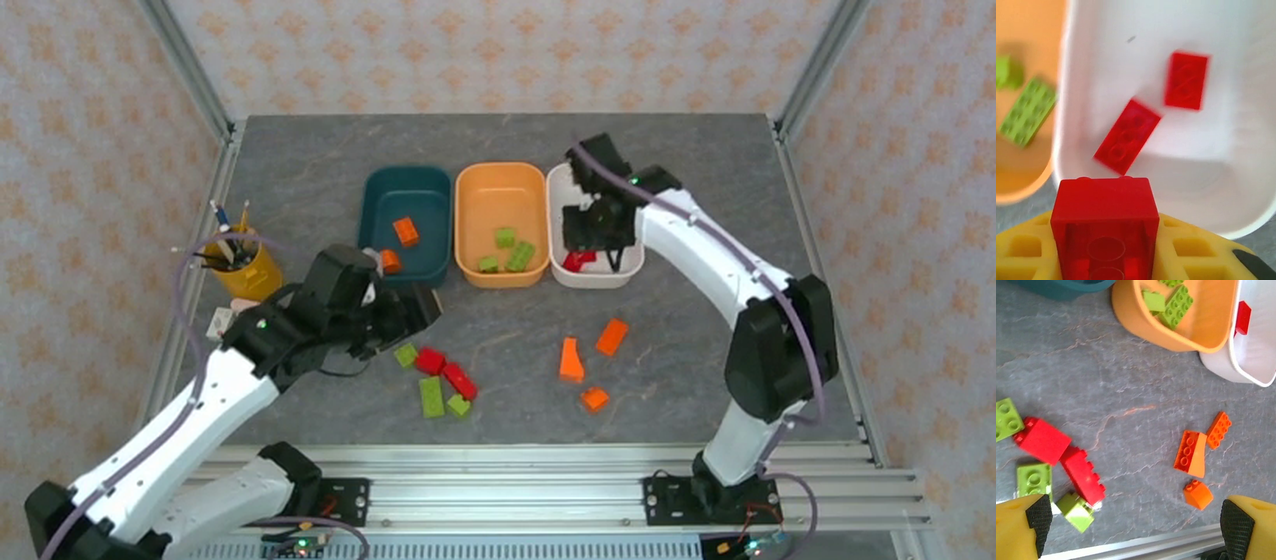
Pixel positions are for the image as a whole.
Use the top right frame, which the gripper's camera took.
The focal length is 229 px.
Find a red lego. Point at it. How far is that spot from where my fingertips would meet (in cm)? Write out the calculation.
Where the fingertips would meet: pixel (1110, 223), depth: about 9.3 cm
Red lego: pixel (1104, 225), depth: about 6.6 cm
Forward = object depth - fingertip depth = 6.6 - 9.3 = -2.7 cm
Right of the fingertips: about -0.2 cm
Down from the fingertips: about -1.0 cm
Distance = sqrt(forward^2 + right^2 + down^2) = sqrt((-2.7)^2 + (-0.2)^2 + (-1.0)^2) = 2.9 cm
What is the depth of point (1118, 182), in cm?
8.0
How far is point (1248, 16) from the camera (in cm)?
20.5
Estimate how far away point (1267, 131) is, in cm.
17.8
